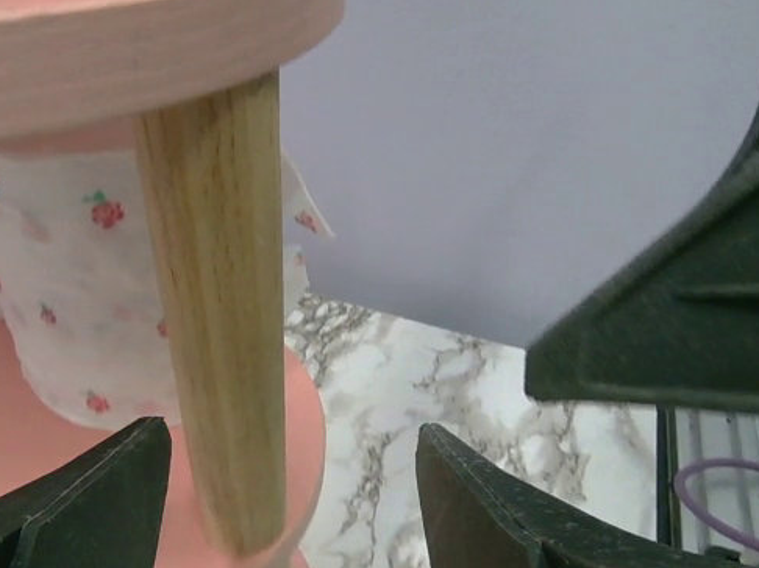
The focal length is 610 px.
Q: Which direction, left or right, in the camera's frame, would you tell someone to slide the gripper so it sits level with the marble seen at (x=391, y=375) side to side?
A: right
Q: In a pixel editor, which arrow, left or right, would you hold to drag a marker placed on the marble seen at (x=391, y=375) over to the wooden post seen at (x=206, y=152)?
A: left
Q: If you slide a card upward over the picture from the bottom, which of the wooden post seen at (x=206, y=152) or the marble seen at (x=391, y=375) disappears later?
A: the wooden post
Q: Relative to the marble seen at (x=391, y=375), does the wooden post seen at (x=206, y=152) belong to the background or the foreground of the shot?
A: the foreground
Q: Is more or less of the wooden post seen at (x=206, y=152) found on the photo's right half than on its left half?
A: less
